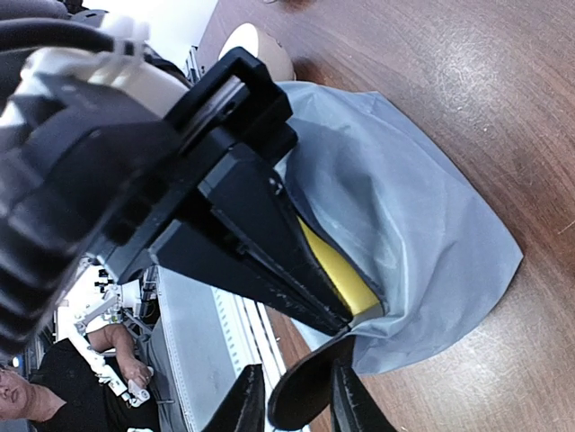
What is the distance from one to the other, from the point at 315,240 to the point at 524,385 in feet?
0.467

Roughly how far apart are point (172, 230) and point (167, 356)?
2.781ft

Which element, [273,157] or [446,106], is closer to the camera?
[273,157]

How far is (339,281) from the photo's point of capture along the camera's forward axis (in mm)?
116

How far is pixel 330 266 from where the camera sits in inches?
4.65

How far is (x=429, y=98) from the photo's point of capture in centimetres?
17.6

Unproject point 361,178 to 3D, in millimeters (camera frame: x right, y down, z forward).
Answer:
(26, -13, 112)

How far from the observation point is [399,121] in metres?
0.184

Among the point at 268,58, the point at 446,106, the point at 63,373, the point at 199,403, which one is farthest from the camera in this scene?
the point at 63,373

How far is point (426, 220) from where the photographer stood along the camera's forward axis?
0.333ft

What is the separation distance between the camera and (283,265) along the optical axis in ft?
0.337

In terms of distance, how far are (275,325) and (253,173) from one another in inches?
10.07

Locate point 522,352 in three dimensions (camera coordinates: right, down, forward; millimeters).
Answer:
(123, 74, 119)

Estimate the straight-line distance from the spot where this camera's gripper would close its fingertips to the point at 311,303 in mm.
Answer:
29

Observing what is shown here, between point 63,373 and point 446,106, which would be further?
point 63,373

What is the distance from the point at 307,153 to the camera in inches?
5.21

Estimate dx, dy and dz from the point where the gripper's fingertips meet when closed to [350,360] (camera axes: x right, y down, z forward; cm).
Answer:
(1.9, -0.3, 0.6)

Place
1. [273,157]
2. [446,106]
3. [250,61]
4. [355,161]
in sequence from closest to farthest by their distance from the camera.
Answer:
[250,61], [355,161], [273,157], [446,106]

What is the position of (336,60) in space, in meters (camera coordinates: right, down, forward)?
(0.040, -0.138, 0.250)

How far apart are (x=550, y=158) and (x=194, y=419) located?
29.59 inches

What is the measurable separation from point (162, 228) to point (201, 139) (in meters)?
0.033

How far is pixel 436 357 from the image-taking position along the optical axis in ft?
0.532

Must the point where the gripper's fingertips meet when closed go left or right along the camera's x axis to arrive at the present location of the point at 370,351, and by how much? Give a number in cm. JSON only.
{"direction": "right", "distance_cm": 2.8}

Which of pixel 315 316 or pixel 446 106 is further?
pixel 446 106

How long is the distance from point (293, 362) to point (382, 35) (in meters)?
0.308

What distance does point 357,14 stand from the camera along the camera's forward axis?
9.00 inches

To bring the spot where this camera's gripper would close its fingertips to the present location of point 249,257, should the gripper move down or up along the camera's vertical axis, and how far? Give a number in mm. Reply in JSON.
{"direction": "up", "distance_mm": 39}
